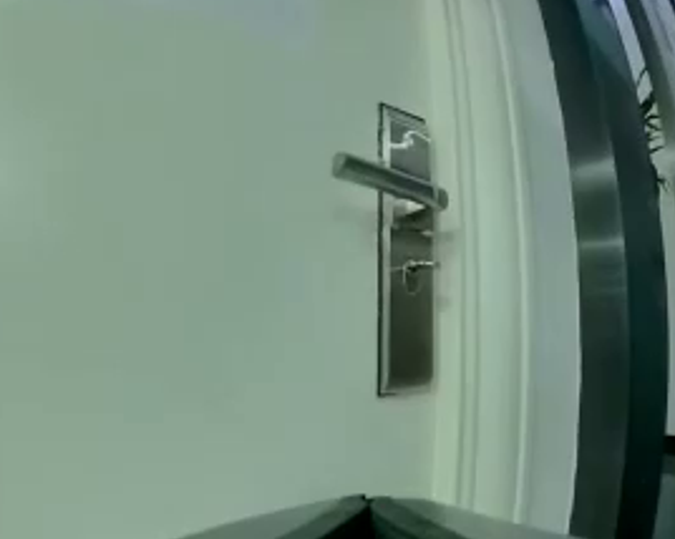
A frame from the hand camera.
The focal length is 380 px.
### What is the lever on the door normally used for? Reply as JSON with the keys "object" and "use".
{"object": "door handle", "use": "opening and closing the door"}

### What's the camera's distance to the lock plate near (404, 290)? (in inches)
16.0 in

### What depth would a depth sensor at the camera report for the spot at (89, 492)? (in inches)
9.5 in

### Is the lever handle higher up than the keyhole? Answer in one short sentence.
Yes, the lever handle is above the keyhole.

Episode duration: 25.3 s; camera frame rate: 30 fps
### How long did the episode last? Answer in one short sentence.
The episode lasted 25.3 seconds.

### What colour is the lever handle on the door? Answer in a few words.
Silvery grey

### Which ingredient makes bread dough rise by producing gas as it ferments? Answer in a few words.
Yeast

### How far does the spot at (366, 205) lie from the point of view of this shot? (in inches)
16.1 in

